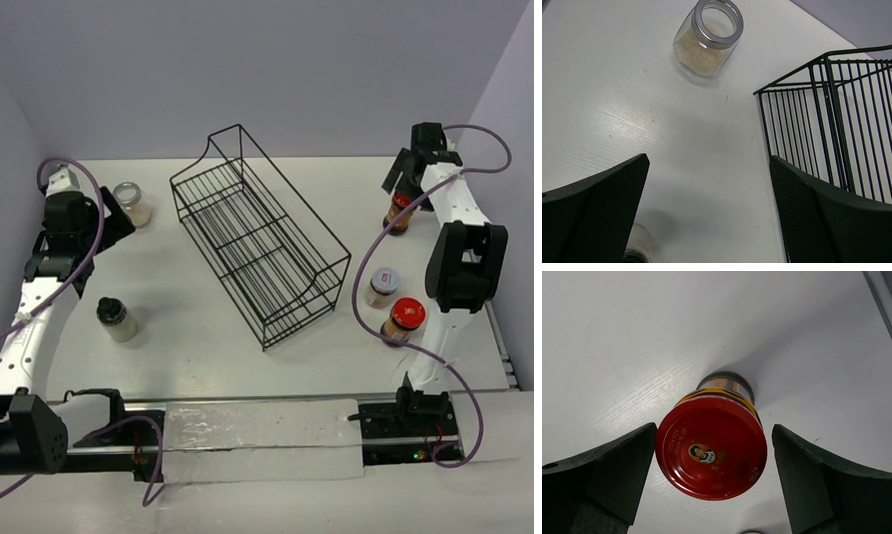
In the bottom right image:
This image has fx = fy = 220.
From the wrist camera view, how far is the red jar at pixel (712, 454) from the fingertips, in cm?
About 2.4 cm

